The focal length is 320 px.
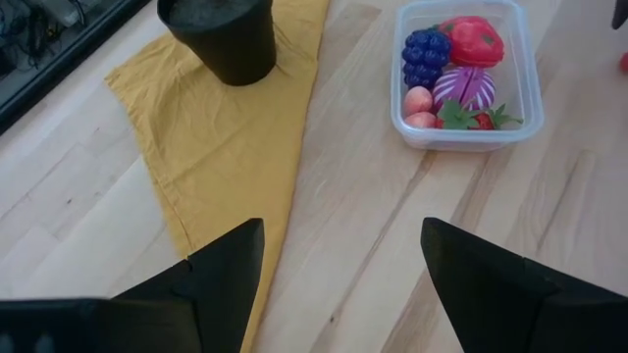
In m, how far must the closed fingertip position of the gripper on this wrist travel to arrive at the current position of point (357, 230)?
0.183

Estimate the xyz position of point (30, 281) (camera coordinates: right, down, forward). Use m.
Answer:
(-0.286, 0.102, 0.314)

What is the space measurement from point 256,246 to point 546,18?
44.0 cm

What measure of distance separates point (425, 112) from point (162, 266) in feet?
0.961

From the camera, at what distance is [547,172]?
0.286 m

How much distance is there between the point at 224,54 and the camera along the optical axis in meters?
0.329

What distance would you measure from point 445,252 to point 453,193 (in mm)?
219

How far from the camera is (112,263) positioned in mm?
310

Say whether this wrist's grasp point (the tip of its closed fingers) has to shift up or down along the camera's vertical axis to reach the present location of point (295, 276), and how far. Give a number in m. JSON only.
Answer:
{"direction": "down", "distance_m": 0.066}

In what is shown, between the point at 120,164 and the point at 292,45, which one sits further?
the point at 292,45

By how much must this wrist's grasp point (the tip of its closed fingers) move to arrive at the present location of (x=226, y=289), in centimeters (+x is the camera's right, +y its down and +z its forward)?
(-3.1, 0.7, -3.6)

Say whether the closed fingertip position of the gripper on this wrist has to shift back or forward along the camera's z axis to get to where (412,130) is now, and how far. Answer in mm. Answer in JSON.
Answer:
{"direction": "forward", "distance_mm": 159}

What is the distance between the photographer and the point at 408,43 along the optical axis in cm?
31.1

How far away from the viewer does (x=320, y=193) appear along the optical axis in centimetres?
31.0

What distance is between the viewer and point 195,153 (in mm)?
352

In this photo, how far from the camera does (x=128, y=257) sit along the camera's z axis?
31.1cm

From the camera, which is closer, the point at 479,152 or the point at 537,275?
the point at 537,275

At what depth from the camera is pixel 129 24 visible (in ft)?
1.573

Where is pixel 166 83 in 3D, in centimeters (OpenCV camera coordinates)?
(-18.8, -11.9, 39.4)

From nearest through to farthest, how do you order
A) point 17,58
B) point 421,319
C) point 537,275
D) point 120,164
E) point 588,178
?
point 537,275, point 421,319, point 588,178, point 120,164, point 17,58

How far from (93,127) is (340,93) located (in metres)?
0.311

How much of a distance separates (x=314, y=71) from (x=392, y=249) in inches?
8.74

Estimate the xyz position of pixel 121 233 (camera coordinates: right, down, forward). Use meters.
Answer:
(-0.201, 0.056, 0.324)

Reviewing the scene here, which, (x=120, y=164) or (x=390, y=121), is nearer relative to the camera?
(x=390, y=121)

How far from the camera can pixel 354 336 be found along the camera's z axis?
25.2cm

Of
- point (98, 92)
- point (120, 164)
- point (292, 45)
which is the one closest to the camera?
point (120, 164)

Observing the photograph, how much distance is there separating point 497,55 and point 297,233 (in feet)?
0.857
